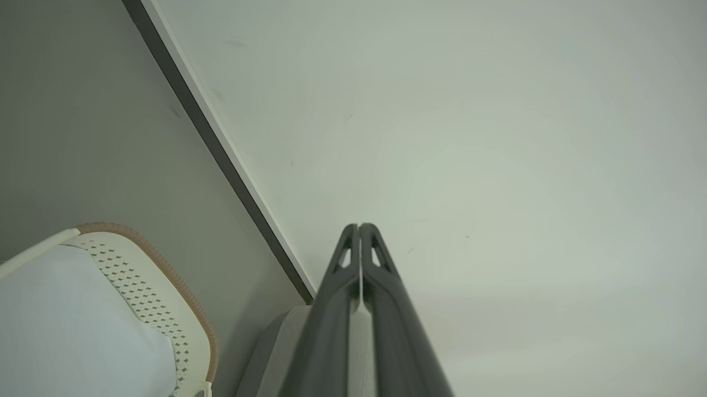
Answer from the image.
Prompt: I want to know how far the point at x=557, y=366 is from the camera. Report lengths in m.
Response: I'd say 1.087 m.

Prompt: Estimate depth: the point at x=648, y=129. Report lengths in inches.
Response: Around 21.9 in.

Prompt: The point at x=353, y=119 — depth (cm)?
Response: It's about 61.8 cm away.

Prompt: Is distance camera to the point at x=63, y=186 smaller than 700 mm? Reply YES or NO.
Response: YES.

